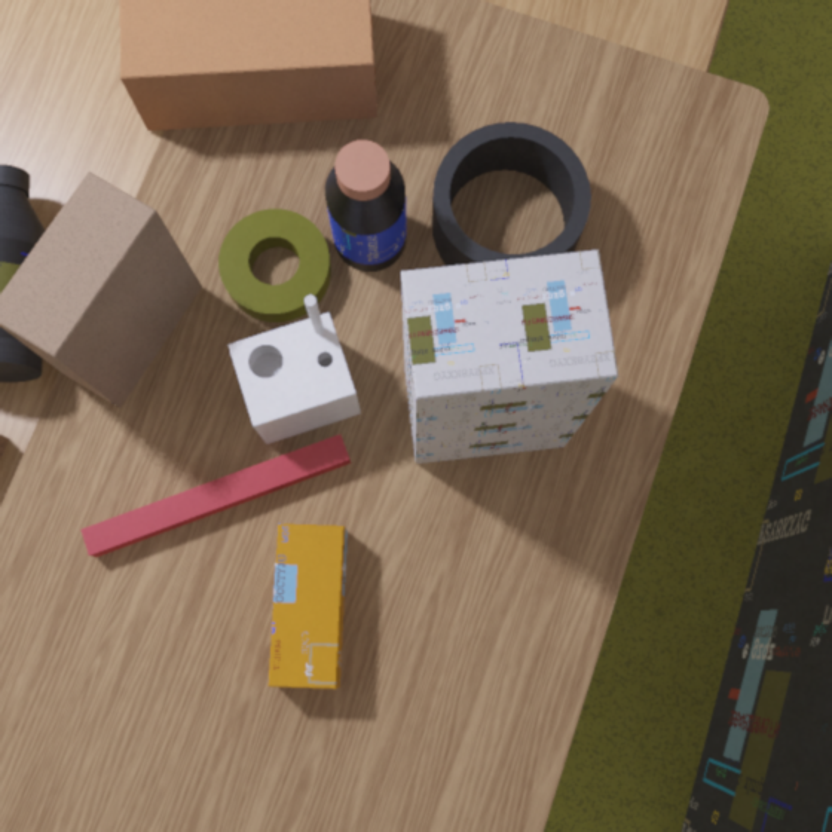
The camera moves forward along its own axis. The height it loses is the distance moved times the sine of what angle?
78 degrees

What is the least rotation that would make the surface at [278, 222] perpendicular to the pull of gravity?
0 degrees

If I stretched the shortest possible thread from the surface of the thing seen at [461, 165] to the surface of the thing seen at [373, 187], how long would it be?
0.017 m

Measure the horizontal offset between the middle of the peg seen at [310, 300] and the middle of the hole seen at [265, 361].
0.036 m

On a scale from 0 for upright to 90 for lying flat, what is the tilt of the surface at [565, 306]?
90 degrees

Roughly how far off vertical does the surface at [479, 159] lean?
0 degrees

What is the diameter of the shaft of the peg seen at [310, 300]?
0.006 m

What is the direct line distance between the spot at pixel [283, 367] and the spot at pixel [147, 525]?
0.127 m

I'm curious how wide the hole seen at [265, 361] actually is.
0.020 m

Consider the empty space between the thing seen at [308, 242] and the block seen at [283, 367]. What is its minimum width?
0.020 m

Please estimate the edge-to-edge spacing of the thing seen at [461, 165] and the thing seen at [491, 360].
0.041 m

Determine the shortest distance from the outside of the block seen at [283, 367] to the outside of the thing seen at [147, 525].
0.011 m

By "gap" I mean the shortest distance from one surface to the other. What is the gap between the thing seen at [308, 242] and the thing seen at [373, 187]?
0.005 m

